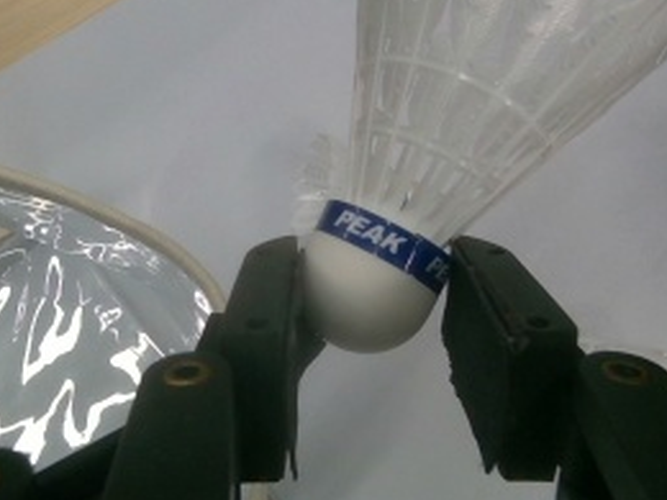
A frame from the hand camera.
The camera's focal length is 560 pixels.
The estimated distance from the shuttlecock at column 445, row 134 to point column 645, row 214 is 38 cm.
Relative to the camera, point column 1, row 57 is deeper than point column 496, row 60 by 26 cm.
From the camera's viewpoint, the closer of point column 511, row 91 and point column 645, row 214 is point column 511, row 91.
